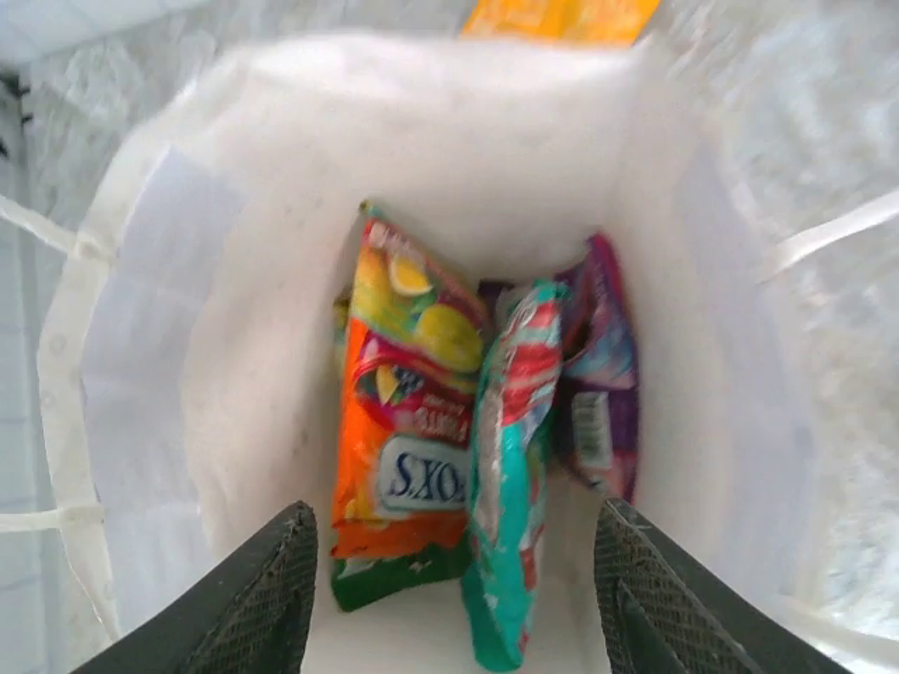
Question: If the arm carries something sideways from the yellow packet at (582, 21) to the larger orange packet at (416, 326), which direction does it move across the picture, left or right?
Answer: left

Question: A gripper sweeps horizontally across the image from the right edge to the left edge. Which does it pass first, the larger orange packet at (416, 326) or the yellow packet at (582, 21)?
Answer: the yellow packet

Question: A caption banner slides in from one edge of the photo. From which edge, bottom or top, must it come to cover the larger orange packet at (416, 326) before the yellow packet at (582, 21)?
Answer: bottom

